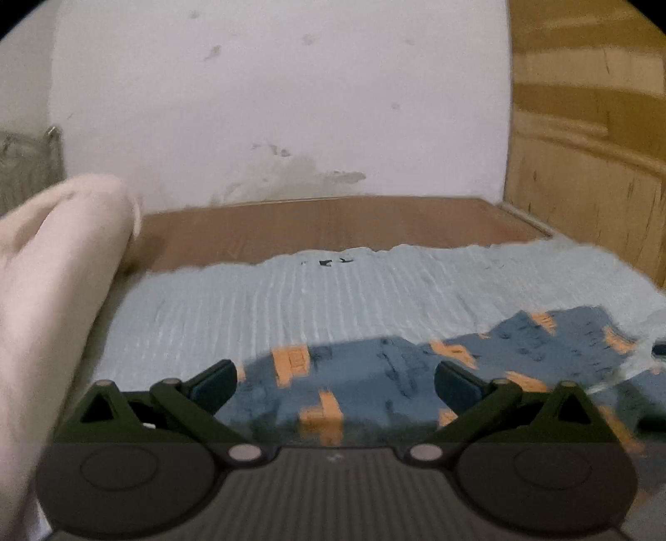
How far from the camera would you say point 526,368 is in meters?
0.301

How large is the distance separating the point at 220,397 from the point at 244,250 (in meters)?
0.727

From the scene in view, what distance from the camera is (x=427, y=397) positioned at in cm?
27.1

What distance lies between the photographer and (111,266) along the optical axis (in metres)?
0.464

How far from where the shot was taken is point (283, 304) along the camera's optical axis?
0.471 m

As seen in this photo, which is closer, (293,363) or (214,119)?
(293,363)

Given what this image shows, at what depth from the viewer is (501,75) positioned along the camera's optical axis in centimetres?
106.9

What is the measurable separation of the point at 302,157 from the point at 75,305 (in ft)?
3.583

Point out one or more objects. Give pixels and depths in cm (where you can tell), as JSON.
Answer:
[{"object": "pale blue bed cover", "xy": [291, 291], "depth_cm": 50.2}, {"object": "wooden panel", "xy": [591, 167]}, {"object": "rolled cream blanket", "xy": [54, 291]}]

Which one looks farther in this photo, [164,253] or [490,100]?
[490,100]

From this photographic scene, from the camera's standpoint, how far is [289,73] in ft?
3.373

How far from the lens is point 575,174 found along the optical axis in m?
0.859

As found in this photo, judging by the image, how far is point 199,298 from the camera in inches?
19.24

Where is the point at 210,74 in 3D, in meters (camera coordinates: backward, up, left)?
(-0.977, 0.878, 0.515)

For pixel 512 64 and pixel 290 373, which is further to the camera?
pixel 512 64

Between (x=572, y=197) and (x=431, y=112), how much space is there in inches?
27.44

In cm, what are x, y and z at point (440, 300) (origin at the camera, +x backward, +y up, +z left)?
(-46.5, -2.0, -16.2)

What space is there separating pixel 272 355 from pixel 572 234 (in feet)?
3.876
